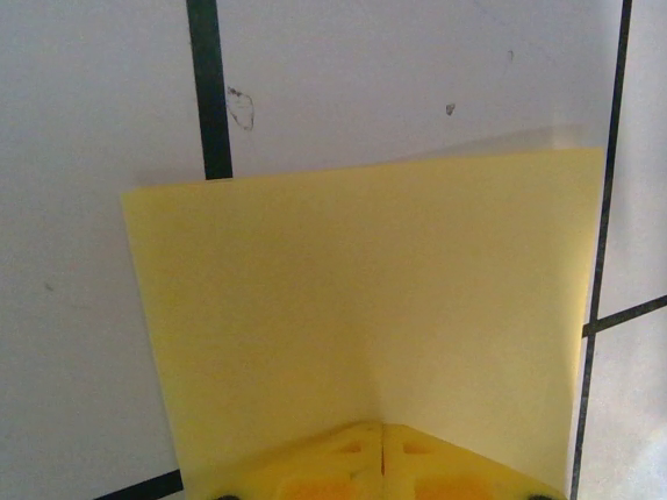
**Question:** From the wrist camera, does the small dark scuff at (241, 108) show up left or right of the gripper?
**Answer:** left

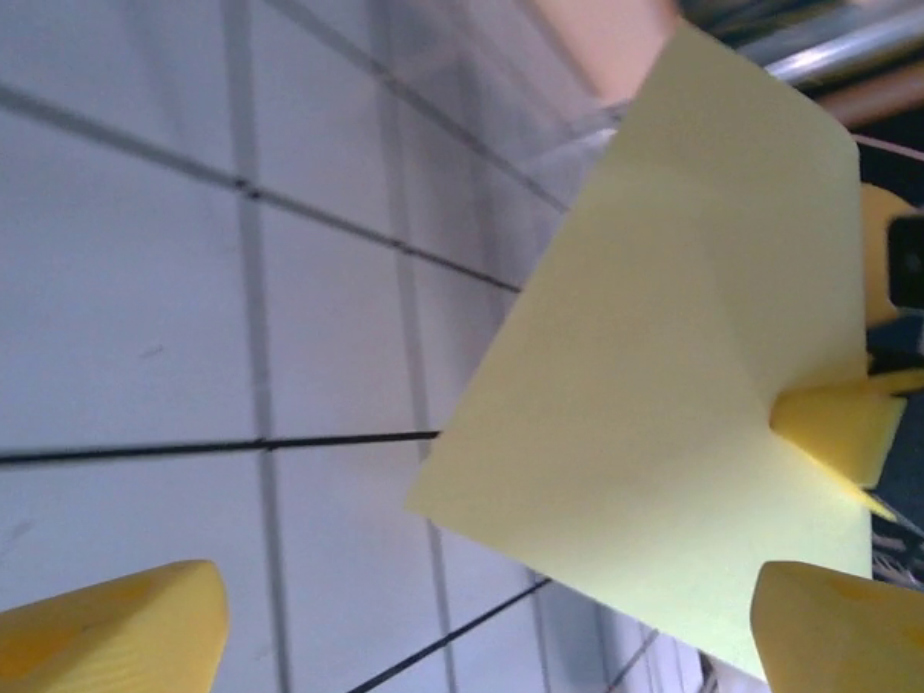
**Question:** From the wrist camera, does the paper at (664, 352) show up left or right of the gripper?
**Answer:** right

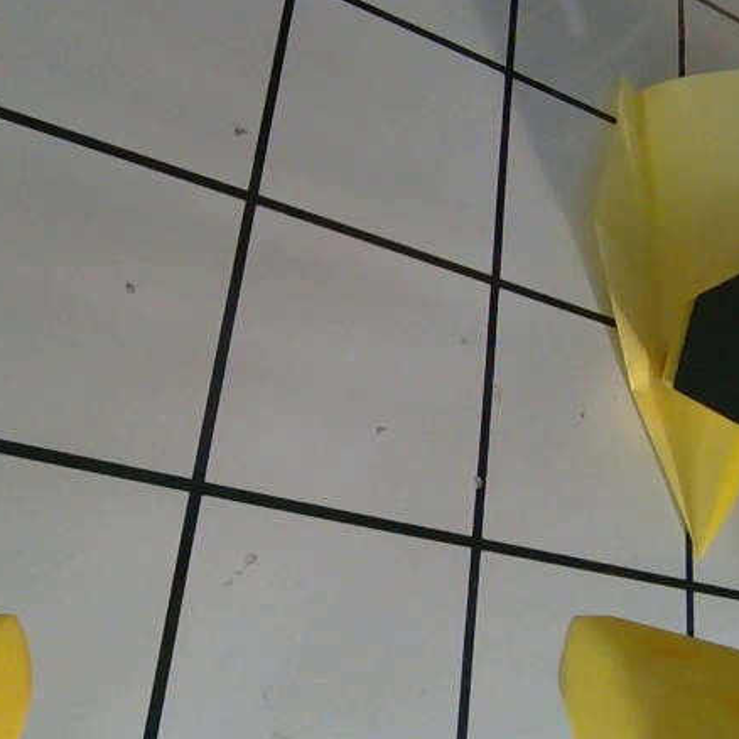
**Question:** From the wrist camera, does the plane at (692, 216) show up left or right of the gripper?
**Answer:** right

